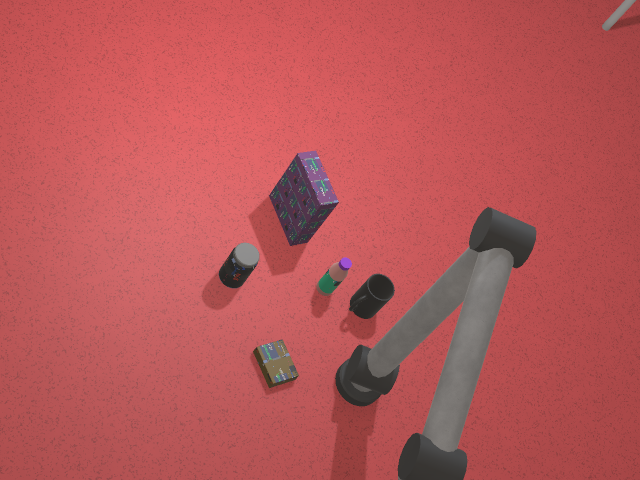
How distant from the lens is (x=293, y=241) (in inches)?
111.03

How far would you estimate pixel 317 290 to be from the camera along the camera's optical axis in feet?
9.204

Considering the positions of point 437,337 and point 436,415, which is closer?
point 436,415

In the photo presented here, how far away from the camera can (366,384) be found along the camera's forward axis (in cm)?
261.4

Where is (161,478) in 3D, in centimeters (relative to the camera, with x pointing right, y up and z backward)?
(-34.5, -51.9, -240.3)

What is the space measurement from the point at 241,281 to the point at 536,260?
0.937 metres

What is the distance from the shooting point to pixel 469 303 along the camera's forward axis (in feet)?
6.996

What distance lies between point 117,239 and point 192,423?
1.597ft

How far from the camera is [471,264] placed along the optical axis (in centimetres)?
222.8

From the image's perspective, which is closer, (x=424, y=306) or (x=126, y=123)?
(x=424, y=306)

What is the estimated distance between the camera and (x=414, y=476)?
80.27 inches

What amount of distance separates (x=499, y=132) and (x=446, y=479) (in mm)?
1548

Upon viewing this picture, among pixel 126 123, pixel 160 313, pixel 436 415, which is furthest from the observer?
pixel 126 123

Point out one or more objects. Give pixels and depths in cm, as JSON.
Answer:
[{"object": "mug", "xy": [372, 296], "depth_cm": 273.3}, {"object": "jar", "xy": [239, 265], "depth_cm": 262.3}]

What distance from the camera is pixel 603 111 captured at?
11.774ft

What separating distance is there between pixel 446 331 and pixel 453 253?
0.250m

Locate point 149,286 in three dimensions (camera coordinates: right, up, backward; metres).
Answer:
(-0.405, -0.110, -2.624)

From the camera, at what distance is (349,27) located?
10.893 ft
